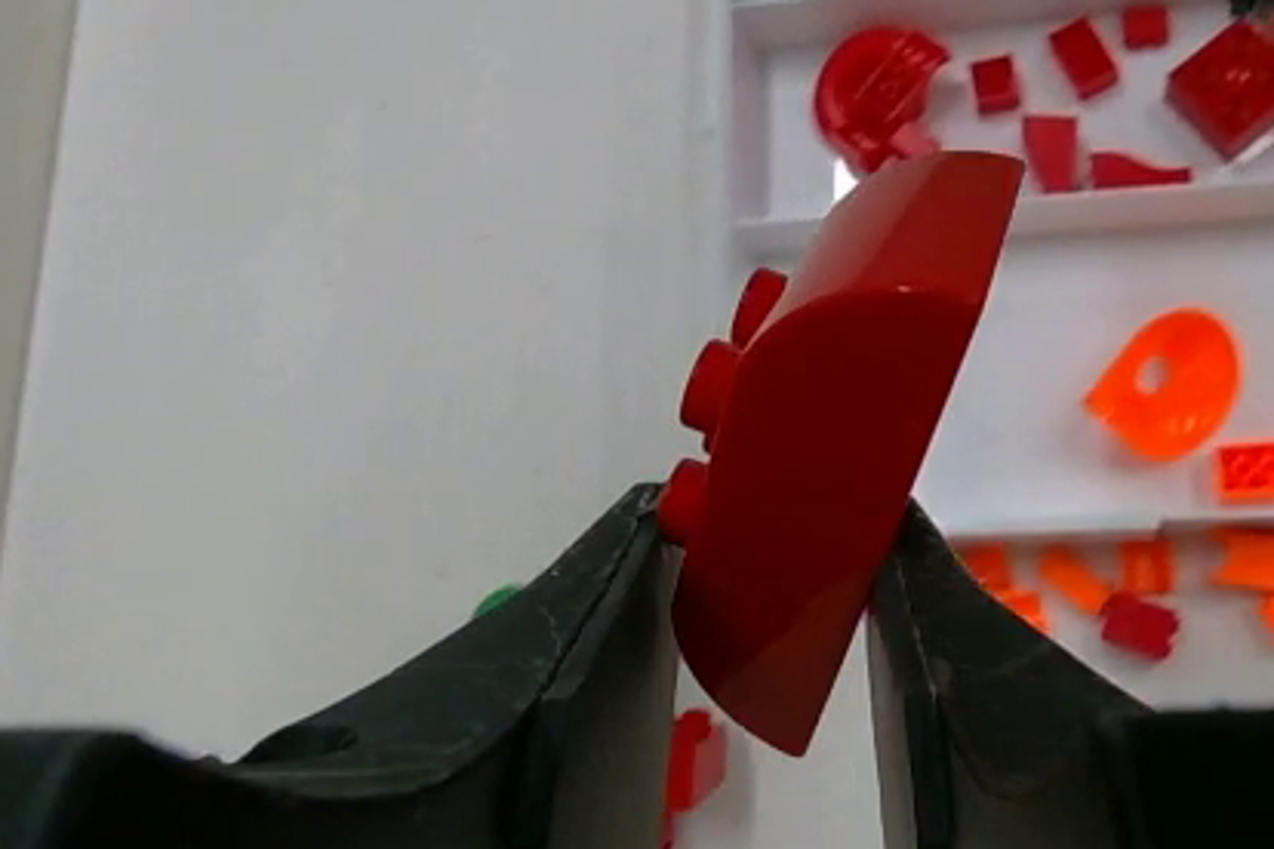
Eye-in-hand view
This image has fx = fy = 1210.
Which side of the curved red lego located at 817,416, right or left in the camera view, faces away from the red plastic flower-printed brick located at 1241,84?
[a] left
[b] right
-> a
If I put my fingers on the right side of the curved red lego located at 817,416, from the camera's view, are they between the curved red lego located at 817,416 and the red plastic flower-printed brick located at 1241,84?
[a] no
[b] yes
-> b
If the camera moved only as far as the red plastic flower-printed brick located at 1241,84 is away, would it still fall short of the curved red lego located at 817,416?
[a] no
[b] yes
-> a
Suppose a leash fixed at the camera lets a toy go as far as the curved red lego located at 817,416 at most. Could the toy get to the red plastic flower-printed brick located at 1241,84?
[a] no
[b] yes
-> a
